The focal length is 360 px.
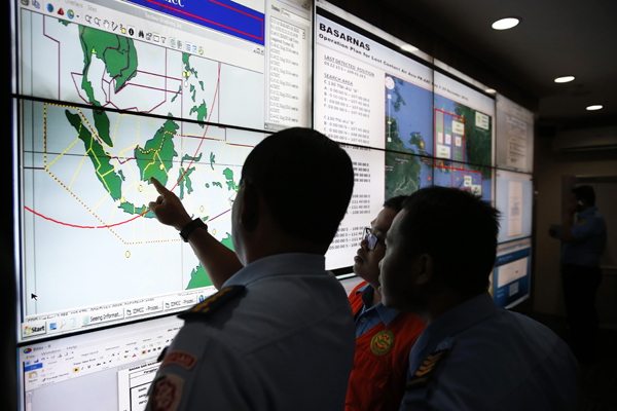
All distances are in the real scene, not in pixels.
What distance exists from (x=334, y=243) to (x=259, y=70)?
983mm

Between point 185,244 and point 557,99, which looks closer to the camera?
point 185,244

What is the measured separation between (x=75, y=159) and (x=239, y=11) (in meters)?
0.96

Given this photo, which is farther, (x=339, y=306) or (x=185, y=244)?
(x=185, y=244)

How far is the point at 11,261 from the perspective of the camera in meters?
1.05

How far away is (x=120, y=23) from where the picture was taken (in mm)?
1290

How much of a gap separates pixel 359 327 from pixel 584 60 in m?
3.60

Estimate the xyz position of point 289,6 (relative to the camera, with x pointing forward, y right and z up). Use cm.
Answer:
(183, -10, 101)

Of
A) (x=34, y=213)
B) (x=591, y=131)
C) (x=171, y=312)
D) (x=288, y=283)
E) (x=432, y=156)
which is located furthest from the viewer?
(x=591, y=131)

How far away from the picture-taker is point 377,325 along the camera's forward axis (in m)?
1.30

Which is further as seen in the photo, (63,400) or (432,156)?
(432,156)

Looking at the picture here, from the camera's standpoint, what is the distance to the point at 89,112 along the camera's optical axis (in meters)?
1.22

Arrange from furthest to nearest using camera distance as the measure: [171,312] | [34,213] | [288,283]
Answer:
[171,312] > [34,213] > [288,283]

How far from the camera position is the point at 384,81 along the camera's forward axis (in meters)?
2.35

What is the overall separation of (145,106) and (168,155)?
0.20 meters

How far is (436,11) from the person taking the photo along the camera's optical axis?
2.50m

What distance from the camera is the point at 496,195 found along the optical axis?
11.6 ft

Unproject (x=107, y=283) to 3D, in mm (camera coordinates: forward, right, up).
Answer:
(1263, -702, -271)

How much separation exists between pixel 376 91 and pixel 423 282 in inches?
63.9

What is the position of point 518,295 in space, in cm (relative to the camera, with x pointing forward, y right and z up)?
(395, 230, -98)

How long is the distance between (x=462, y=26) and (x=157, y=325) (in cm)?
283

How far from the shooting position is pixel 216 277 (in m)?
1.17

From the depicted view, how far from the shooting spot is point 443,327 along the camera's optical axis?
3.07 ft
